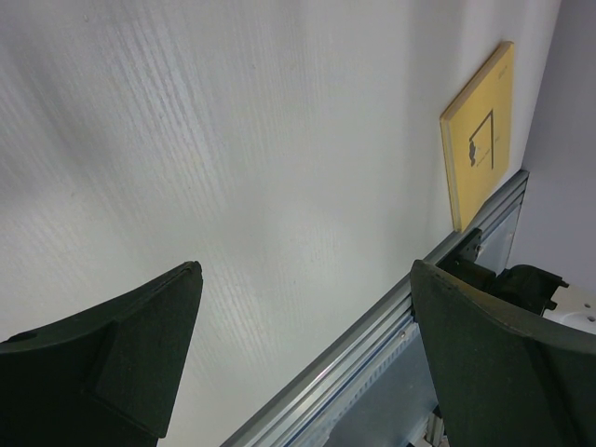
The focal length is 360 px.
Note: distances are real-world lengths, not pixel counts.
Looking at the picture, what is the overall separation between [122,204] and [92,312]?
0.397ft

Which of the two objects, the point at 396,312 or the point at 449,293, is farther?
the point at 396,312

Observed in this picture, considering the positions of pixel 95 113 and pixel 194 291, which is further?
pixel 95 113

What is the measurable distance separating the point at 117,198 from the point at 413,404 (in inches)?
28.97

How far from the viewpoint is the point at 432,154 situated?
42.4cm

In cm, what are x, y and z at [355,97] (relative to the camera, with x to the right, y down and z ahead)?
(4.3, -10.4, 29.7)

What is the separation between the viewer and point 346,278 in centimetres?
39.2

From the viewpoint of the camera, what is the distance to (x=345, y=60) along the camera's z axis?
275 mm

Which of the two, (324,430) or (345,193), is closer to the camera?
(345,193)

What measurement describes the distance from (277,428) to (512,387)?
389mm

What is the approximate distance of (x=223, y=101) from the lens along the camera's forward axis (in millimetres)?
218

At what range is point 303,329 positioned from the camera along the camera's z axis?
1.207ft

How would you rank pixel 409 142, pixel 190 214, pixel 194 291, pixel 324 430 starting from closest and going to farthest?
pixel 194 291, pixel 190 214, pixel 409 142, pixel 324 430

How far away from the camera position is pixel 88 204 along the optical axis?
187mm

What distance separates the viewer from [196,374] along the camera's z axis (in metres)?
0.285

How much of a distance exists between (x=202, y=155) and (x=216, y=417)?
0.782 ft

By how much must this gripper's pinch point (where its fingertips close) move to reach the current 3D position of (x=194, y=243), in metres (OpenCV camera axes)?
(-0.073, -0.006, 0.091)

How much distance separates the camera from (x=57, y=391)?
0.064 meters

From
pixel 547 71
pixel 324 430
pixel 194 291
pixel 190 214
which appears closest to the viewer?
pixel 194 291

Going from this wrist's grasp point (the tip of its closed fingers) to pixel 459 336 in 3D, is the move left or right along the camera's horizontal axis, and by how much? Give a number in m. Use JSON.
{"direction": "right", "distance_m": 0.043}

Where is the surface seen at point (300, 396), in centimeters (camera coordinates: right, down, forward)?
(-0.3, 19.5, 41.1)

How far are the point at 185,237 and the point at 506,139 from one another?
500mm

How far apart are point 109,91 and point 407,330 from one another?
0.515 m

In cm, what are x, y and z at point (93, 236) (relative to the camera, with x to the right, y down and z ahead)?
(-11.2, 0.6, 19.4)

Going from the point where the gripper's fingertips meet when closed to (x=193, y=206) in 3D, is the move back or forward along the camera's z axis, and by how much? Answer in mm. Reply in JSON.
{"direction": "forward", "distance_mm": 80}

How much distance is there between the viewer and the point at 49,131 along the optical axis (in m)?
0.164

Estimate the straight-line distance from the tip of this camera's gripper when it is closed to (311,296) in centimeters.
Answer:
21.4
